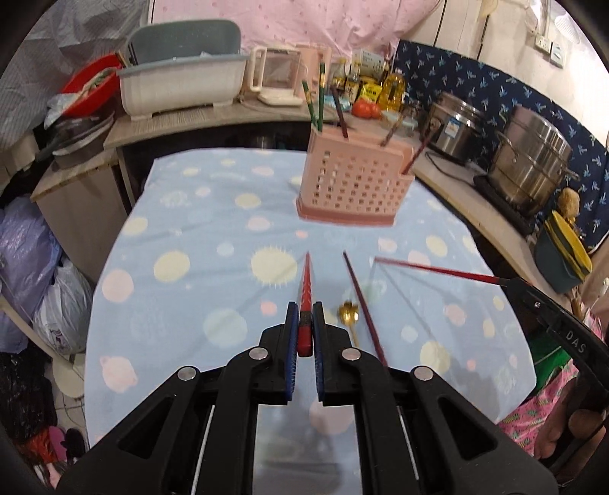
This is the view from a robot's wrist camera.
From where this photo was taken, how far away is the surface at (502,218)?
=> It's 55.4 centimeters away.
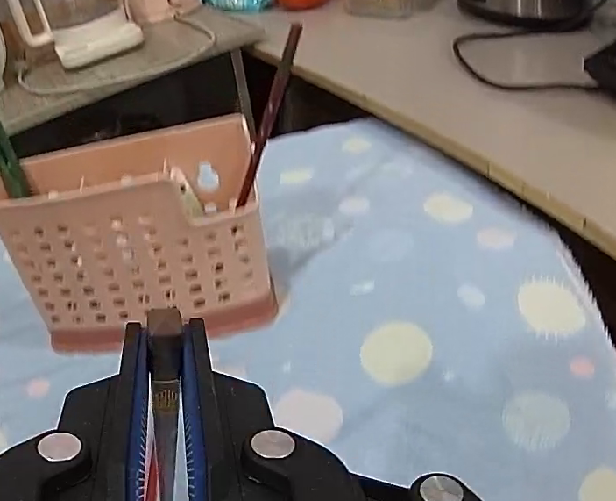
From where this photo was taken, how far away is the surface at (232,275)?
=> It's 39.1 centimeters away.
